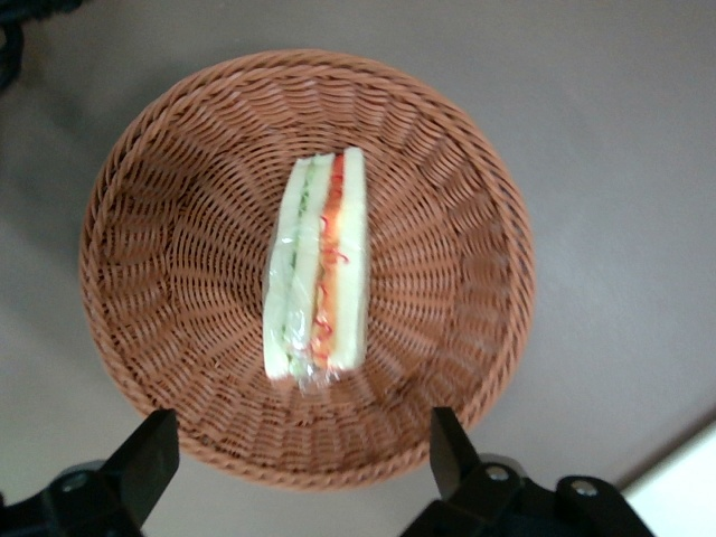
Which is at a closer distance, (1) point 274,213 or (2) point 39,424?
(1) point 274,213

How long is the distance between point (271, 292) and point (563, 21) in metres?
0.267

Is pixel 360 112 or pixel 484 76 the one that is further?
pixel 484 76

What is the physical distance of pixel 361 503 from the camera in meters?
0.381

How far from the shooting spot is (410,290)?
0.318 metres

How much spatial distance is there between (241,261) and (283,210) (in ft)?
0.243

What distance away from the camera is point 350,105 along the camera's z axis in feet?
0.902

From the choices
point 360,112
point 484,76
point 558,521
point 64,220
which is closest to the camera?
point 558,521

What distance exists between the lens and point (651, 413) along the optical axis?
1.175 feet

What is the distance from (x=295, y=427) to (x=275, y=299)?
0.153 metres

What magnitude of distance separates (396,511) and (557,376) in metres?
0.184

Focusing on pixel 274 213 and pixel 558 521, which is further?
pixel 274 213

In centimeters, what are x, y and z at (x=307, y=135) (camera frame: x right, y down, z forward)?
(-3.7, -9.5, 29.8)

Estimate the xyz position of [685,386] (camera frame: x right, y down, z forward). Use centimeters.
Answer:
(26.5, 9.2, 35.2)

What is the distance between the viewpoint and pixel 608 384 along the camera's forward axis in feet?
1.157

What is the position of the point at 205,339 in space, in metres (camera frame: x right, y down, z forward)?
(-0.120, 0.050, 0.333)

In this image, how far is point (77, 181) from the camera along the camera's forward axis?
31.9cm

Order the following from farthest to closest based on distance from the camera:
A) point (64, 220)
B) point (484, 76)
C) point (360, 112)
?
1. point (64, 220)
2. point (484, 76)
3. point (360, 112)

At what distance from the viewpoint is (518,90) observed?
0.303 metres

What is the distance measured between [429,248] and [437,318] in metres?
0.054

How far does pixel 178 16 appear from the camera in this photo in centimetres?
29.4

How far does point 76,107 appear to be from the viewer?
0.308m

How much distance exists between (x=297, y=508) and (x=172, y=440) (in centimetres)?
28.5
